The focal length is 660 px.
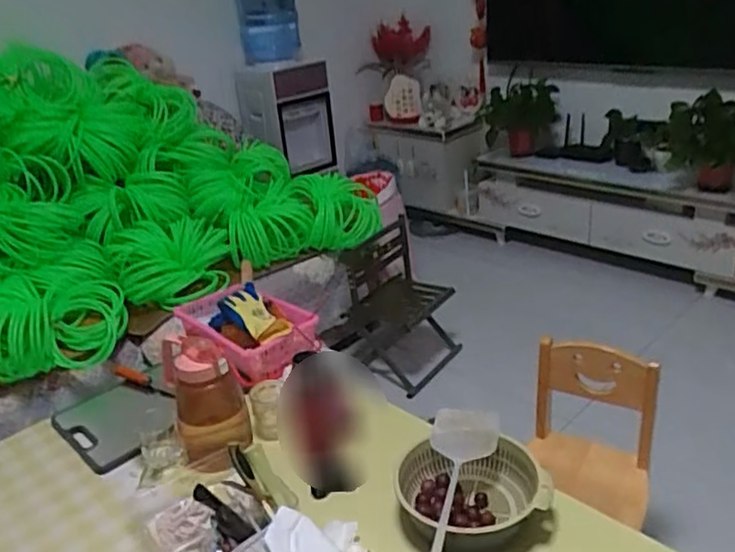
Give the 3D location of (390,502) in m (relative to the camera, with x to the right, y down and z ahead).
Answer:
(0.039, 0.375, 1.099)

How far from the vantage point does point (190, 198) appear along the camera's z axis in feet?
6.58

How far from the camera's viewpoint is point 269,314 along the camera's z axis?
141.6 cm

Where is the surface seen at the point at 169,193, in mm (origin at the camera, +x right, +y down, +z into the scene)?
(-593, -248, 1989)

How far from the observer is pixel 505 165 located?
289.3cm

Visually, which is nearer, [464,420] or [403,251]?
[464,420]

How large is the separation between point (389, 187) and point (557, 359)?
1.15 meters

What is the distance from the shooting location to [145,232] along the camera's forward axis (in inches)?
72.57

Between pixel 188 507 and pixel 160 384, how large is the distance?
1.170 feet

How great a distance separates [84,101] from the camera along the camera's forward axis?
1897 mm

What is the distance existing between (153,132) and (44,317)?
64.1 centimetres

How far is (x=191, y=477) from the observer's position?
115.2 cm

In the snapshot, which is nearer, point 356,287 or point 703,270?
point 356,287

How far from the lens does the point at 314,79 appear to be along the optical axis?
2394 mm

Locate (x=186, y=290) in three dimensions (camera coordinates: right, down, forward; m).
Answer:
(-0.494, 0.039, 1.814)

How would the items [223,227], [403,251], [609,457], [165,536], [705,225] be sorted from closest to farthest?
[165,536]
[609,457]
[223,227]
[403,251]
[705,225]

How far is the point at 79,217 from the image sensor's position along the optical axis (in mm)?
1867

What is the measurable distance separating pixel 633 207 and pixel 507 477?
6.280ft

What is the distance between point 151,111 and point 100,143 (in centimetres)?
17.5

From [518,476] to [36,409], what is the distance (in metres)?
1.19

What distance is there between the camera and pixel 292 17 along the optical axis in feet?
6.70

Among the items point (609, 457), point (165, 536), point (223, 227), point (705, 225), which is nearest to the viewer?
point (165, 536)

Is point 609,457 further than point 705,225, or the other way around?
point 705,225
